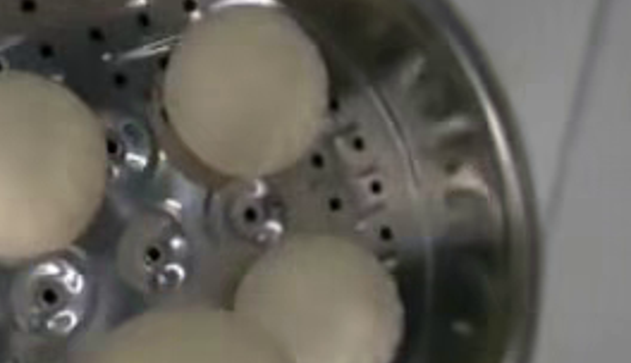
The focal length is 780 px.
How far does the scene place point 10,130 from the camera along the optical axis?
0.285 metres

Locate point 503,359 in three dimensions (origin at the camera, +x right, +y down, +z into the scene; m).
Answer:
(0.072, 0.071, 0.326)

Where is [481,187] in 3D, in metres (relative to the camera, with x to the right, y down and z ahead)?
(0.067, 0.004, 0.349)

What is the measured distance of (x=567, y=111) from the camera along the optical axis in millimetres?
654

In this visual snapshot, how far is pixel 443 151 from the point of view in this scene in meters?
0.365

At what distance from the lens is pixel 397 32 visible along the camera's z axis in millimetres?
363

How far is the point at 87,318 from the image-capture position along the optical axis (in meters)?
0.324

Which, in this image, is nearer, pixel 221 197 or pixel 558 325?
pixel 221 197

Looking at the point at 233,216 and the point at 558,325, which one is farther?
the point at 558,325

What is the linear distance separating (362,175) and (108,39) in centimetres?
13.6

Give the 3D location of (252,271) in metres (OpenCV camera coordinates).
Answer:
(-0.029, 0.039, 0.345)

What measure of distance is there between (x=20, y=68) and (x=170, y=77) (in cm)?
6.8

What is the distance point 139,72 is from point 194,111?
38mm

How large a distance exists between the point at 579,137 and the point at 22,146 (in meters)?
0.469

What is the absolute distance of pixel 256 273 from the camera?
13.35 inches

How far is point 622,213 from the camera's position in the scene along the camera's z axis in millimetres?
639

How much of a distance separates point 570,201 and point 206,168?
35.7cm

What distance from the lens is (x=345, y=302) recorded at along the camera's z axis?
12.79 inches

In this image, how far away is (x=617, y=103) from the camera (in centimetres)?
65.6

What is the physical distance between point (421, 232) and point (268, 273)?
3.21 inches

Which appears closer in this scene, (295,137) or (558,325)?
(295,137)
